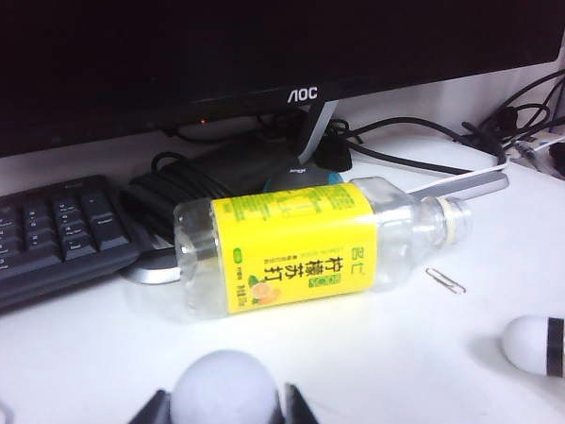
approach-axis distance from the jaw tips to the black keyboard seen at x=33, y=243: 15.9 cm
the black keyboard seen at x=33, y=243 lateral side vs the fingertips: left
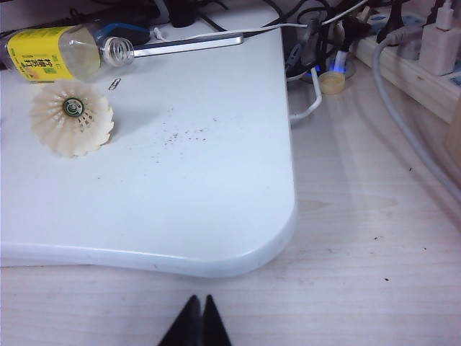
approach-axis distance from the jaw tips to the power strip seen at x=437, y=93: 25.2 cm
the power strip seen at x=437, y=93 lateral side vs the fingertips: right
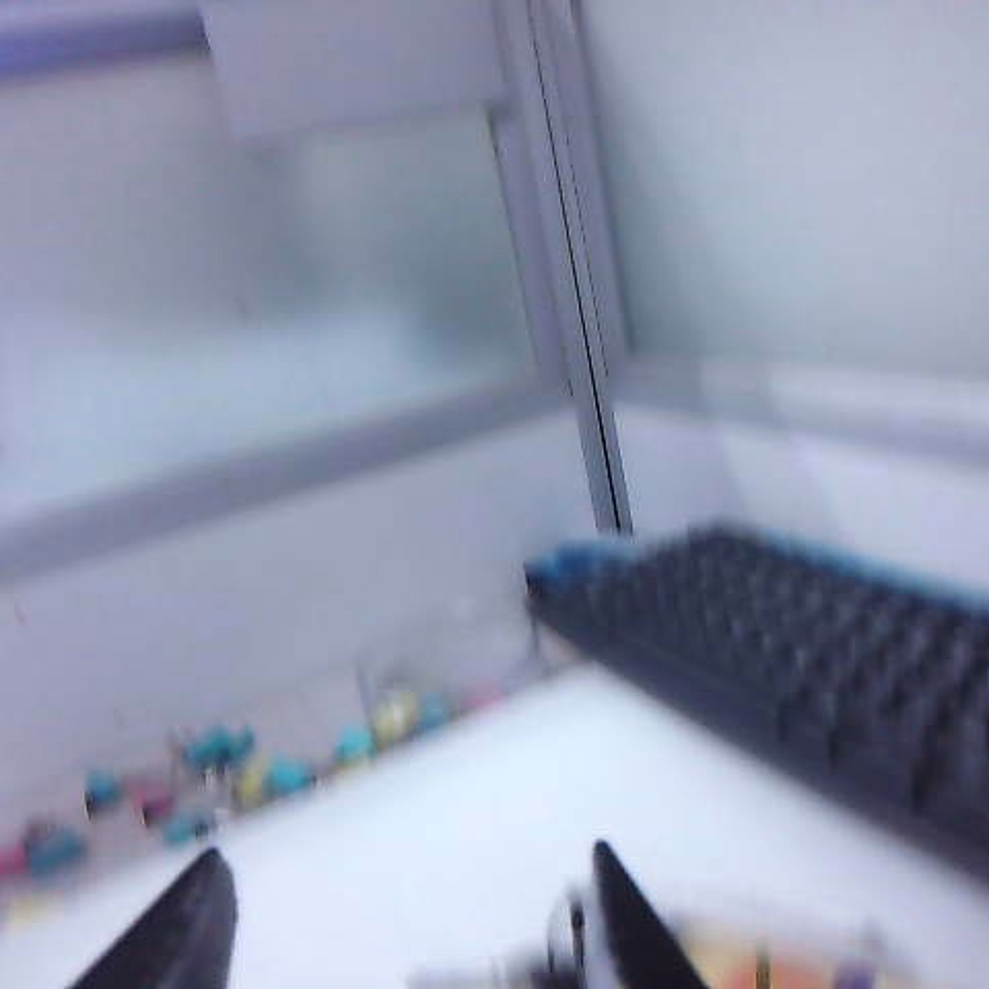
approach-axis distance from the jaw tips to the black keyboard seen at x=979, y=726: 17.3 cm
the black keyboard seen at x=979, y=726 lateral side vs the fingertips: right
